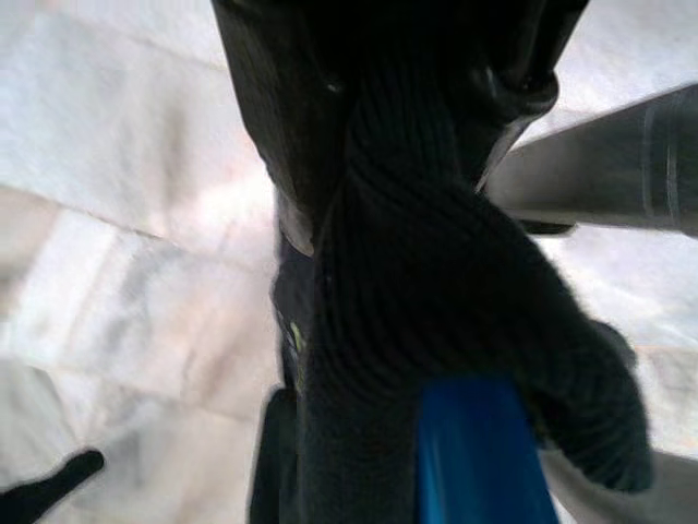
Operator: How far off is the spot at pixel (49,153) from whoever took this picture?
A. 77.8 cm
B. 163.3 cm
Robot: A
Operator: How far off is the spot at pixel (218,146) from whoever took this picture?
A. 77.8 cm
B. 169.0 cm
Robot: A
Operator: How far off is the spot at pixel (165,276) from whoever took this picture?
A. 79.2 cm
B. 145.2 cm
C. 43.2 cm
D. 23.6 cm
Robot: A
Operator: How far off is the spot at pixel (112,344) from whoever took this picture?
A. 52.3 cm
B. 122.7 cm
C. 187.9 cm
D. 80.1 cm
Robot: D
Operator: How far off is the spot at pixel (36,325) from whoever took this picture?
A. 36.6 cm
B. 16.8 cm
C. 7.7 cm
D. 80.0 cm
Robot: D
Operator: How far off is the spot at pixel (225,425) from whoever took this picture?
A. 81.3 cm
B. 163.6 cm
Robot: A
